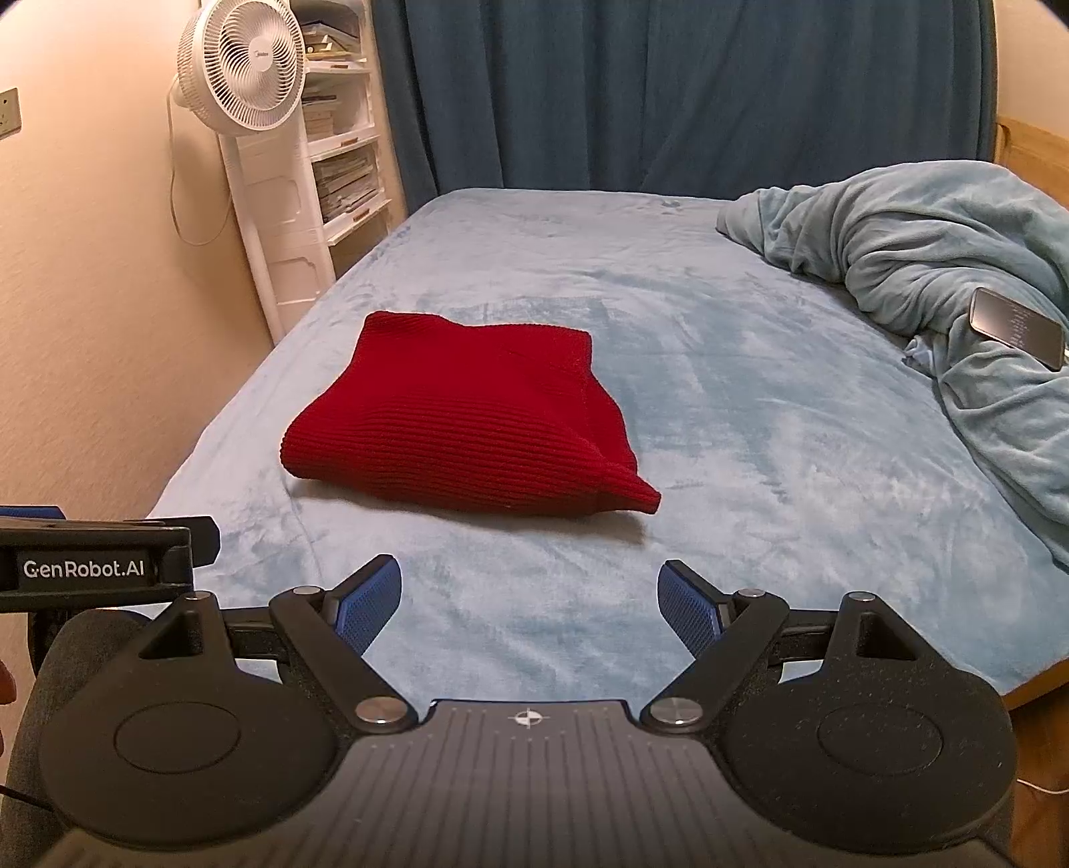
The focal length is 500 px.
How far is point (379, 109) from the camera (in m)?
1.28
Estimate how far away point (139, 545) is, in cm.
9.7
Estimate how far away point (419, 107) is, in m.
1.27
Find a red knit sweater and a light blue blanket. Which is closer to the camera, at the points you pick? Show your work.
Red knit sweater: at (443, 414), depth ≈ 41.7 cm
Light blue blanket: at (810, 468), depth ≈ 47.0 cm
Comparison: 41.7 < 47.0
Closer to the camera: red knit sweater
